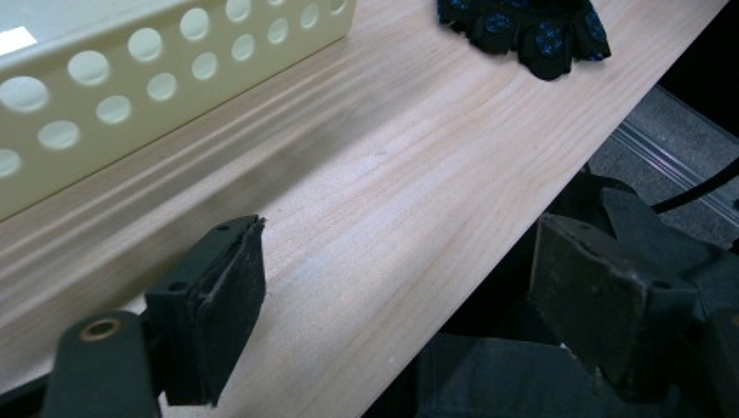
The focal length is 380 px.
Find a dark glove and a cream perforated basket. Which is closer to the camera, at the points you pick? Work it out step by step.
Dark glove: at (549, 30), depth ≈ 18.6 cm
Cream perforated basket: at (119, 67), depth ≈ 9.9 cm
Comparison: 9.9 < 18.6
Closer to the camera: cream perforated basket
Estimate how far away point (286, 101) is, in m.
0.15
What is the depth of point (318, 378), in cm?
10.7
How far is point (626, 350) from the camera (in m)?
0.07
